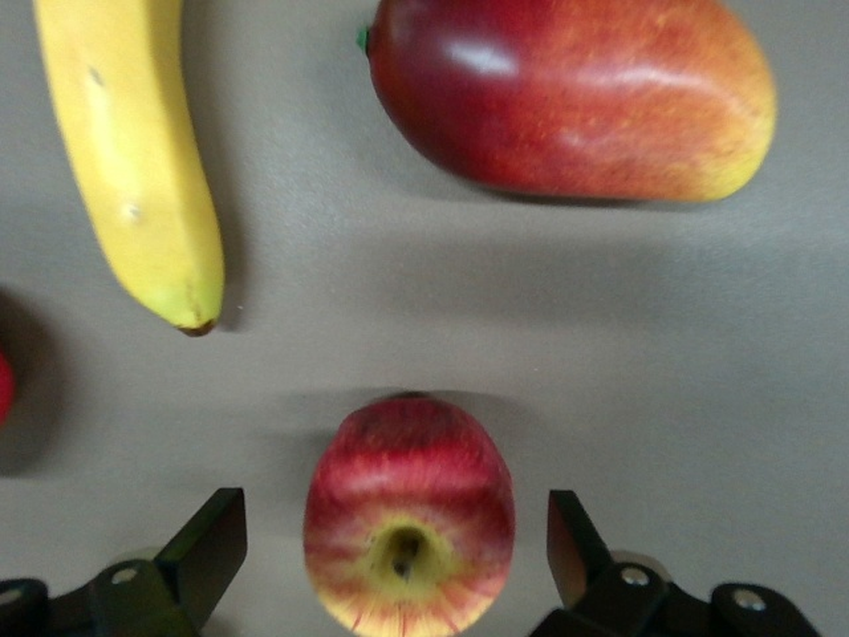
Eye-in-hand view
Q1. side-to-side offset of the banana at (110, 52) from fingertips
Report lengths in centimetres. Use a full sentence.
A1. Measured left/right from the fingertips, the banana at (110, 52) sits 8.1 cm to the left.

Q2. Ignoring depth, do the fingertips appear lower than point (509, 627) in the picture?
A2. No.

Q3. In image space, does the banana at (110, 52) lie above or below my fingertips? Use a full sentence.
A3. The banana at (110, 52) appears above the fingertips in the frame.

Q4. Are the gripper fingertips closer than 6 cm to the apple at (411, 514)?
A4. Yes.

